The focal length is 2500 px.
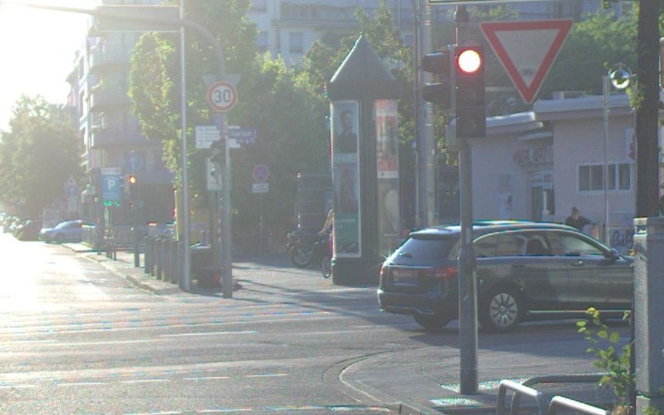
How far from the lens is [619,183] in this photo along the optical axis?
58083 mm

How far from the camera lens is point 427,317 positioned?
3268 cm

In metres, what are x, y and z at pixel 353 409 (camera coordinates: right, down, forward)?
(0.18, 1.70, 21.12)

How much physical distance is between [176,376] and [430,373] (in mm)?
2585

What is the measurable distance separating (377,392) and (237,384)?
1668 mm

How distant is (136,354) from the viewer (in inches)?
1152

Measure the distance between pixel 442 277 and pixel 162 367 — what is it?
6489 mm

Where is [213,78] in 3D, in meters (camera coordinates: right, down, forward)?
(-2.80, -3.03, 59.14)

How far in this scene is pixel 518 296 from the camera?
32.9 meters

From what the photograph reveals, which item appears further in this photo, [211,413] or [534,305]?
[534,305]

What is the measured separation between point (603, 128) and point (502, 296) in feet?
84.8

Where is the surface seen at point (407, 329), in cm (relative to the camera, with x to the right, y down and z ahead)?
(102, 164, 3384)

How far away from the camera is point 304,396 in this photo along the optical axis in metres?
22.8

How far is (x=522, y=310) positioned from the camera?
32974 mm

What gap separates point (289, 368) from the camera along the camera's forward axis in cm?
2644

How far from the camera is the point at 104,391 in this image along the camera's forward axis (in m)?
23.4

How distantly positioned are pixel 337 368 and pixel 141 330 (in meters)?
7.90

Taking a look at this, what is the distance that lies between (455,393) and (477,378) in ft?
5.51

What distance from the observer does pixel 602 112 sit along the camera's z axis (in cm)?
5761

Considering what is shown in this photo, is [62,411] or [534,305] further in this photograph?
[534,305]
